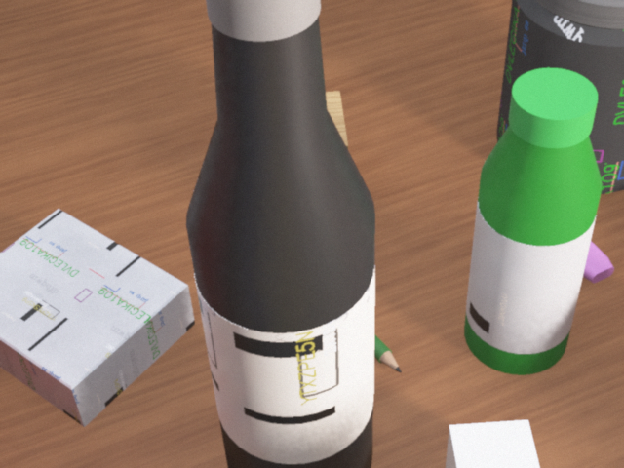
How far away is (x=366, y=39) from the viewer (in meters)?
0.632

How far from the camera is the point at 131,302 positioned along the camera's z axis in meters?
0.452

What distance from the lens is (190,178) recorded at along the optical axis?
549 mm

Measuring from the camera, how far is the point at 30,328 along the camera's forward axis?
17.48 inches

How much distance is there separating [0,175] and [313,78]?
321 mm

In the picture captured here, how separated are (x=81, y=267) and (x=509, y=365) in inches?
7.63

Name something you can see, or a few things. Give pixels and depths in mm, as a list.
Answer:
- bottle [533, 225]: 388 mm

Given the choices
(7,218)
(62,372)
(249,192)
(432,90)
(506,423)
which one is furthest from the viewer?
(432,90)

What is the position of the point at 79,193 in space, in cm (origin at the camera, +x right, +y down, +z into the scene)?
(-12.1, -2.1, 54.4)

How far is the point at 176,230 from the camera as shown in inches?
20.57

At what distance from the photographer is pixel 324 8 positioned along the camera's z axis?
2.155ft

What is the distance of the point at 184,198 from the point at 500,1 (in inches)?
9.95

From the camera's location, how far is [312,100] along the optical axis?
286 mm

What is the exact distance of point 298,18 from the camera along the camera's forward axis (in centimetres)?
26.5

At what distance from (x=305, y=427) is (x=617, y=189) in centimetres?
23.9

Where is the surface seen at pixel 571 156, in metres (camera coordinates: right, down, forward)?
(0.094, -0.028, 0.376)

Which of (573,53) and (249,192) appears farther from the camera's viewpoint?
(573,53)

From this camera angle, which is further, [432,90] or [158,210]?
[432,90]
